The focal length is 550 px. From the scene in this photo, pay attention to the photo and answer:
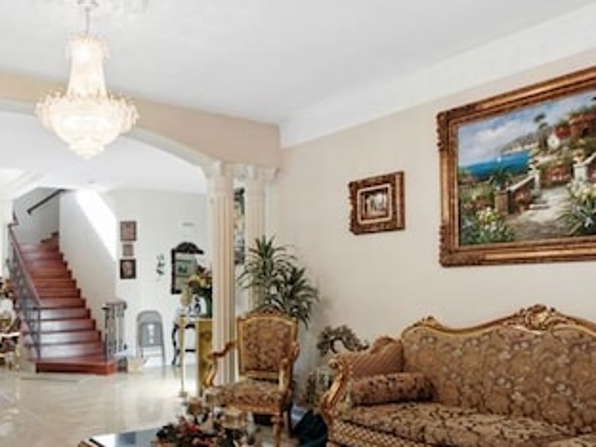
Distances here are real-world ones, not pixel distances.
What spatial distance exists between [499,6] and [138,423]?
4535mm

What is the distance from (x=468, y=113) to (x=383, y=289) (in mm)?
1582

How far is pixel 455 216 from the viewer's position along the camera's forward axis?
470 cm

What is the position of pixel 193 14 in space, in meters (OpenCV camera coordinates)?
(-0.71, -1.36, 3.73)

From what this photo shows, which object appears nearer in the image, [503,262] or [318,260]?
[503,262]

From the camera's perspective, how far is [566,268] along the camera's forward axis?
4152mm

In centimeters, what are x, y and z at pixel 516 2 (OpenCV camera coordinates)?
(133, -138, 406)

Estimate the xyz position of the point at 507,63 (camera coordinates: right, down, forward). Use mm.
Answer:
(1462, -1134, 4599)

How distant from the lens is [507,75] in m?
4.61

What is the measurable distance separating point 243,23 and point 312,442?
3286mm

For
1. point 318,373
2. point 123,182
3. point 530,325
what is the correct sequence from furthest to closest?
point 123,182 > point 318,373 > point 530,325

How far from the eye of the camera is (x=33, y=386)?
6.83 metres

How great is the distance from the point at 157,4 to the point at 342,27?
1325mm

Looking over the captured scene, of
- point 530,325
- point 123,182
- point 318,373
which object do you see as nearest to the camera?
point 530,325

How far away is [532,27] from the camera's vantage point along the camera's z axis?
175 inches

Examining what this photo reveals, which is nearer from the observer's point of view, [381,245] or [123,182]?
[381,245]

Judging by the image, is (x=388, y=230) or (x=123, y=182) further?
(x=123, y=182)

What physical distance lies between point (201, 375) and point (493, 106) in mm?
3632

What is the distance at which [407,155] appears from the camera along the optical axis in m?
5.13

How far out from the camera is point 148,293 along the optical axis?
31.0 feet

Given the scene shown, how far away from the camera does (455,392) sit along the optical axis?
13.7 ft

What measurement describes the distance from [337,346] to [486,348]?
1586mm

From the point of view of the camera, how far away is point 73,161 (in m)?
7.46
